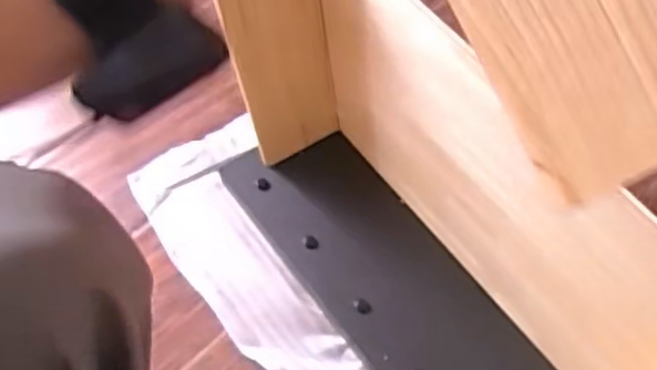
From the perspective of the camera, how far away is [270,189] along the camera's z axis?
831 millimetres

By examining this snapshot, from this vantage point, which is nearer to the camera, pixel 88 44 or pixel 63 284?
pixel 63 284

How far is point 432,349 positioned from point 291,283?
17.6 centimetres

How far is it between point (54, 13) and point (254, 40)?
1.268 ft

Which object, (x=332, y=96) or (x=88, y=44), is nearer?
(x=88, y=44)

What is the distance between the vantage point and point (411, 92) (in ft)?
2.11

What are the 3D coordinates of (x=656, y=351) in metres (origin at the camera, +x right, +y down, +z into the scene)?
(0.243, 0.124, 0.495)

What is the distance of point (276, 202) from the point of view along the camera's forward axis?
82.4 cm

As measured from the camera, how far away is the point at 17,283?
0.994 ft

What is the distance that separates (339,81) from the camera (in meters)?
0.78

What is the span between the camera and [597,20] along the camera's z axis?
0.31 meters

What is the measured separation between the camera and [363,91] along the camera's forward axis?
74.1cm

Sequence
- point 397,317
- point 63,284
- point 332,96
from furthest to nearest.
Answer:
point 332,96 → point 397,317 → point 63,284

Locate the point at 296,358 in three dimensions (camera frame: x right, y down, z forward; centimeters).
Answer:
(-3.0, 17.3, 72.7)

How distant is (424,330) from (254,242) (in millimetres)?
220

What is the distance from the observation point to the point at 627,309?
19.85 inches

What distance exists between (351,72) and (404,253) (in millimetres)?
192

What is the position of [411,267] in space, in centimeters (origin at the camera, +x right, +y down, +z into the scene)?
(8.8, 8.6, 74.6)

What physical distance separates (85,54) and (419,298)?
1.446 ft

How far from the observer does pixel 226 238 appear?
823mm

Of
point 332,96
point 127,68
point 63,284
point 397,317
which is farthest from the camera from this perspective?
point 332,96

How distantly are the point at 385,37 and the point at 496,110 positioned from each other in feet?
0.46
